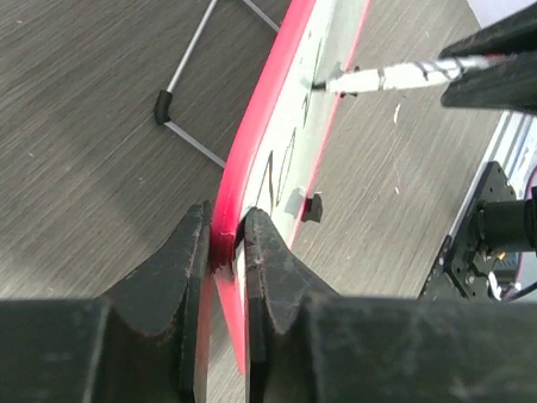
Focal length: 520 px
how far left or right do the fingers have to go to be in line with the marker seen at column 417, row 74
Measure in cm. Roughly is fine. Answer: Probably 8 cm right.
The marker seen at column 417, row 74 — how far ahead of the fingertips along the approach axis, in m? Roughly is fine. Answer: Close to 0.08 m.
